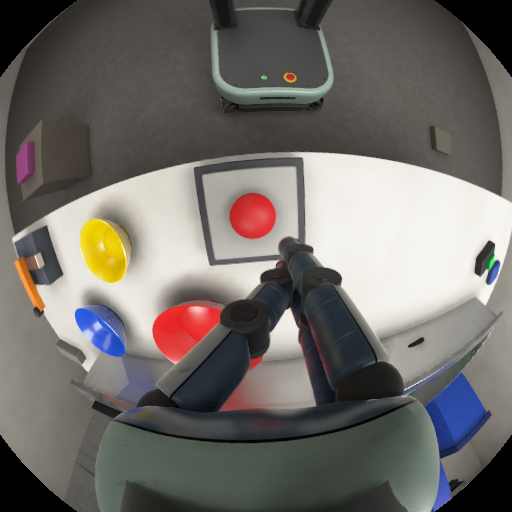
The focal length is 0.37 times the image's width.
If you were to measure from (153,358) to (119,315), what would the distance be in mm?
139

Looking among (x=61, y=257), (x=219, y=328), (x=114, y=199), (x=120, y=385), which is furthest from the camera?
(x=120, y=385)

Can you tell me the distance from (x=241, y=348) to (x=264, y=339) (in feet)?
0.051

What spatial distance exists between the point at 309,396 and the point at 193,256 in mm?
317

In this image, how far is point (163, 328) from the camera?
0.268 metres

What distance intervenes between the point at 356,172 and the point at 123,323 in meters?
0.503

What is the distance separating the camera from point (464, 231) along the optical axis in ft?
0.800

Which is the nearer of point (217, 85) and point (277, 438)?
point (277, 438)

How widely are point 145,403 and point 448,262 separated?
54.1 cm

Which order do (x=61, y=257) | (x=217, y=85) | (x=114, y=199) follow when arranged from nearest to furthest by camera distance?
(x=114, y=199), (x=61, y=257), (x=217, y=85)

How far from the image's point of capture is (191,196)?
8.75 inches

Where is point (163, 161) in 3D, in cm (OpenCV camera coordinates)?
(-48.3, -49.4, 81.5)

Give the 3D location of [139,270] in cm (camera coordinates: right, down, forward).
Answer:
(-18.9, 2.3, 26.4)

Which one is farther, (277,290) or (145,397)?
(277,290)

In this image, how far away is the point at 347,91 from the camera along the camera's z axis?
659mm

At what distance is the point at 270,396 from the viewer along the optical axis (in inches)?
10.95

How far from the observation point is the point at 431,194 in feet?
0.712

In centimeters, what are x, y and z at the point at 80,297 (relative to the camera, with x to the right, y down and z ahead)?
(-40.3, 9.5, 29.1)

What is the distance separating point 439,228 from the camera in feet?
0.795

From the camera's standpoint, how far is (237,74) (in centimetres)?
46.2

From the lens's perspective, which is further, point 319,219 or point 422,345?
point 422,345

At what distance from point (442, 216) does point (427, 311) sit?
260 mm

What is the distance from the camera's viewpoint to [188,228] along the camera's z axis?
0.786ft
